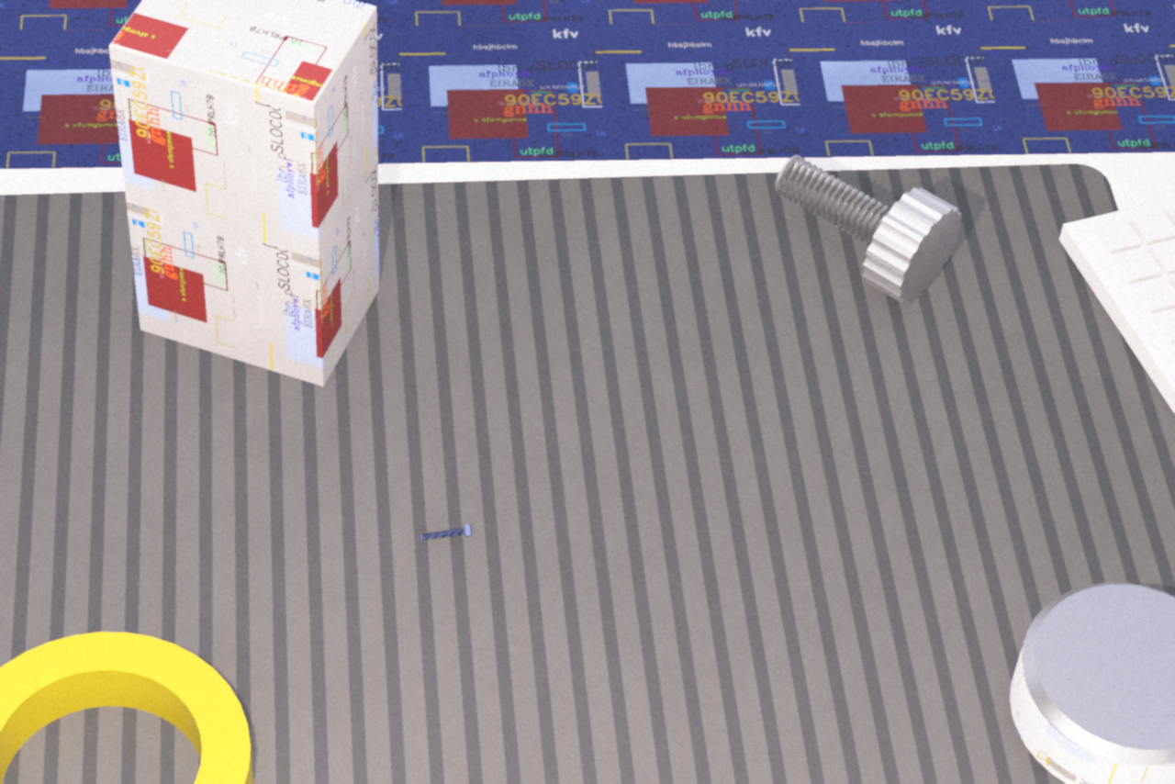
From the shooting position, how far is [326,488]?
108.3 centimetres

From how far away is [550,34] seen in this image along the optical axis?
7.877 ft

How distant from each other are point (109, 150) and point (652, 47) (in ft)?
1.640

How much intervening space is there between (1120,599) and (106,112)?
146.2 cm

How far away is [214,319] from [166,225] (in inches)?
2.09

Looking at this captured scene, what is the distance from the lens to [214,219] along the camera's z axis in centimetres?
106.5

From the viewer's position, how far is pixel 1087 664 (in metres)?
1.002

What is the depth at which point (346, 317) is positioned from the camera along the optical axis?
1121 mm

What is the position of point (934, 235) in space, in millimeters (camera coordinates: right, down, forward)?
(151, -68, 1145)

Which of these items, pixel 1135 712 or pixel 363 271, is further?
pixel 363 271

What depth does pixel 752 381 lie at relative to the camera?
3.723ft

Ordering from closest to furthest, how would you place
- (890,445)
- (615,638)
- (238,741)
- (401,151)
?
1. (238,741)
2. (615,638)
3. (890,445)
4. (401,151)

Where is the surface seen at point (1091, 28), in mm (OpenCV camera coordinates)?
(470, -338, 2446)

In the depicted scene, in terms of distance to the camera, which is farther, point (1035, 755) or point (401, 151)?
point (401, 151)

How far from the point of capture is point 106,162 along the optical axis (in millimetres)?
2261

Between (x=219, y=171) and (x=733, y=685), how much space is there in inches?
11.31

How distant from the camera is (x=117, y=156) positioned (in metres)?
2.267
